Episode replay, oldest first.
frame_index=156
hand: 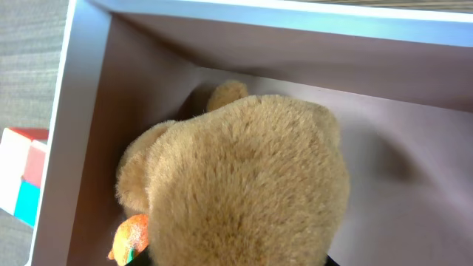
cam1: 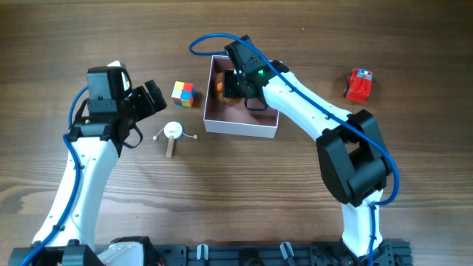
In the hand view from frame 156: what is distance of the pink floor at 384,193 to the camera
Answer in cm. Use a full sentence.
From the lens, the pink floor at 384,193 is about 13.2 cm away.
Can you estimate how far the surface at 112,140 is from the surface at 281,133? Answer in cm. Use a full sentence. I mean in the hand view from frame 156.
The actual distance between the surface at 281,133 and the surface at 112,140 is close to 7.0 cm.
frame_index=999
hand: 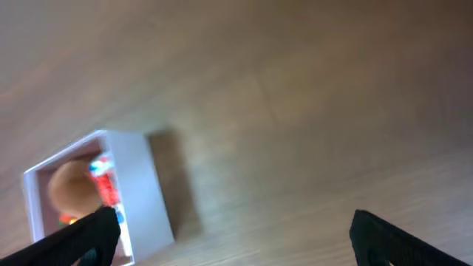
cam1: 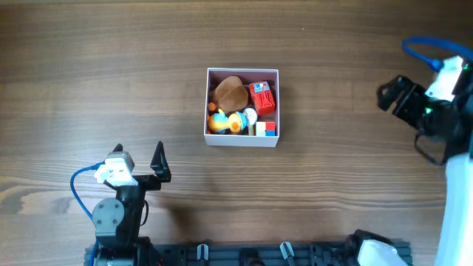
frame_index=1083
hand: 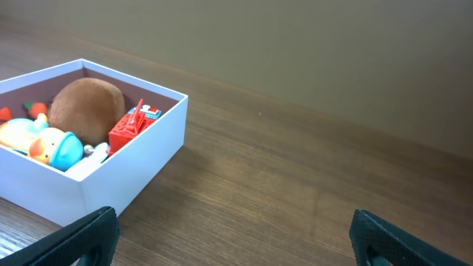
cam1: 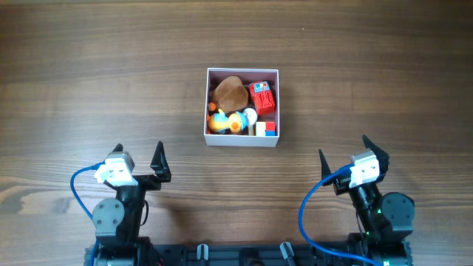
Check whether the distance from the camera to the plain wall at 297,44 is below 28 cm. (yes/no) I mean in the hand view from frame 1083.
No.
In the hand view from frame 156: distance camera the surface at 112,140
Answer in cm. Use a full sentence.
The image puts the surface at 112,140 at a depth of 10.0 cm.
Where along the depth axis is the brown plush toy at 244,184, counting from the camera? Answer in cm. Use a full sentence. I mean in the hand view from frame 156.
Relative to the camera, the brown plush toy at 244,184 sits at a depth of 7.0 cm.
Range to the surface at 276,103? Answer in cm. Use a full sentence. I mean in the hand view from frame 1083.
The camera is separated from the surface at 276,103 by 59.7 cm.
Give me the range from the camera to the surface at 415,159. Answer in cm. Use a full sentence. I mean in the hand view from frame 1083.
The depth at the surface at 415,159 is 51.7 cm.
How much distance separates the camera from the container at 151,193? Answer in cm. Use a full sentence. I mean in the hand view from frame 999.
The camera sees the container at 151,193 at a depth of 38.5 cm.
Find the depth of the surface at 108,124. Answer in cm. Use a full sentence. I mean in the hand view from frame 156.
Measured from the camera, the surface at 108,124 is 9.6 cm away.
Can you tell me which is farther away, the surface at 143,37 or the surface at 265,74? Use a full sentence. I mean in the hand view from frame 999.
Of the surface at 143,37 and the surface at 265,74, the one with the larger depth is the surface at 143,37.
